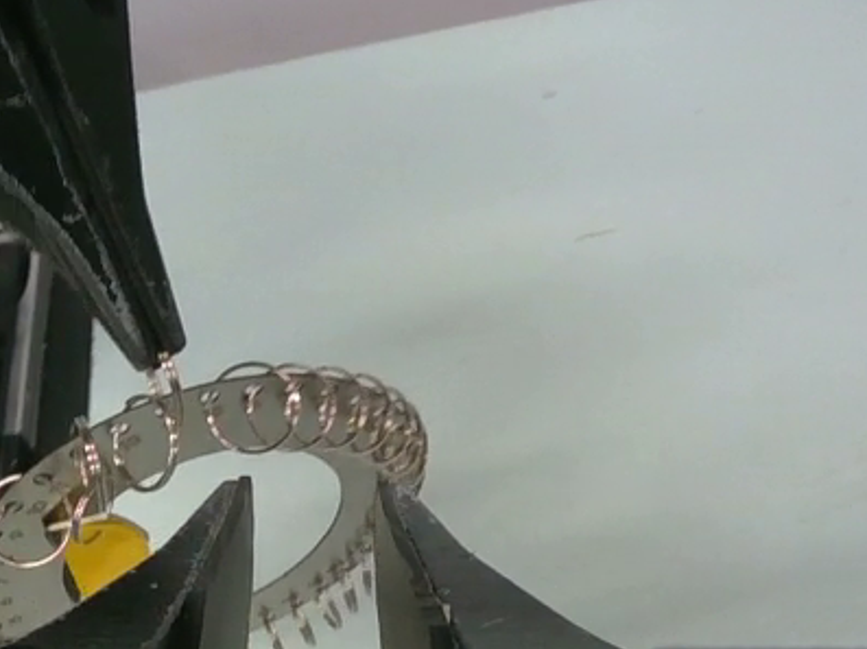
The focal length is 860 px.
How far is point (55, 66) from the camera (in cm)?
14.6
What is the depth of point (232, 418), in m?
0.21
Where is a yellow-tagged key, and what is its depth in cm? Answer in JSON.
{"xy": [108, 547], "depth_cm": 21.6}
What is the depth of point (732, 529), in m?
0.40
